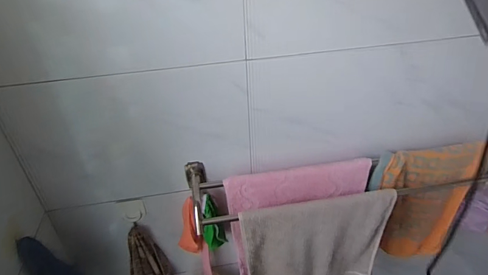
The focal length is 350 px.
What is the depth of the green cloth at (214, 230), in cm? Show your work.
Edges: (203, 195), (220, 246)
True size: about 13.0 cm
Size in pixels = sqrt((220 - 203)^2 + (246 - 195)^2) = 54 px
Depth = focal length * true size / size in pixels = 350 * 13.0 / 54 = 84.3 cm
